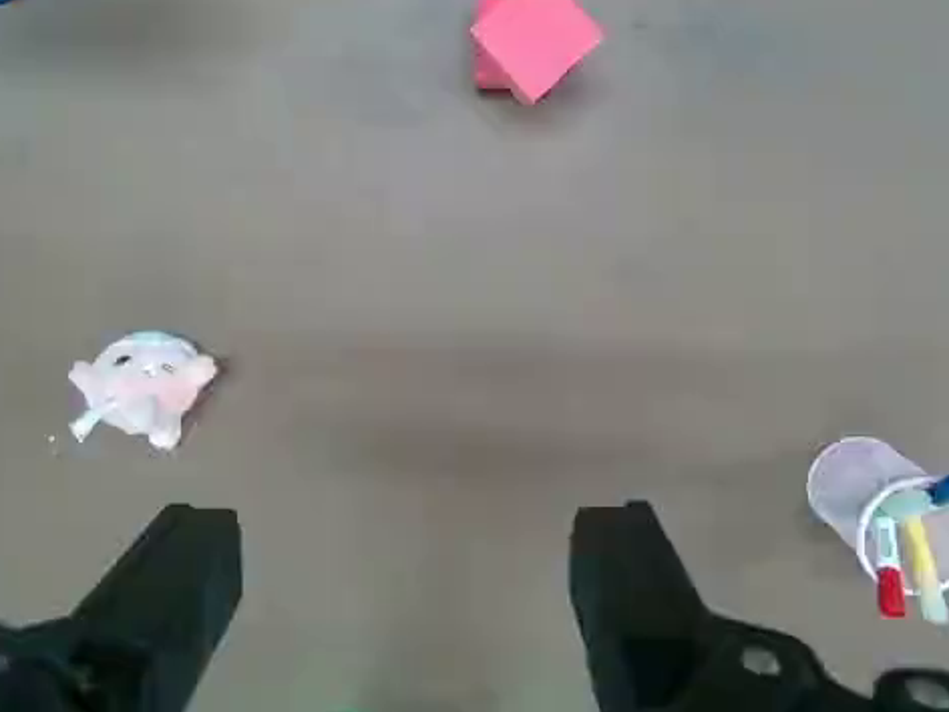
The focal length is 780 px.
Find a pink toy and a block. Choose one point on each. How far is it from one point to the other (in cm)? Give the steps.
Pink toy: at (141, 387), depth ≈ 56.0 cm
Block: at (533, 35), depth ≈ 48.1 cm
Difference in the image plane ≈ 35.8 cm
Depth difference = 56.0 - 48.1 = 7.9 cm
Total distance = √(difference in the image plane² + depth difference²) = √(35.8² + 7.9²) = 36.7 cm
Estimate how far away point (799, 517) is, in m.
0.651
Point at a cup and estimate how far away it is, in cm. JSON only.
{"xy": [897, 519], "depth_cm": 53.7}
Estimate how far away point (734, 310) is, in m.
0.626
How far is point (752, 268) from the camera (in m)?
0.621
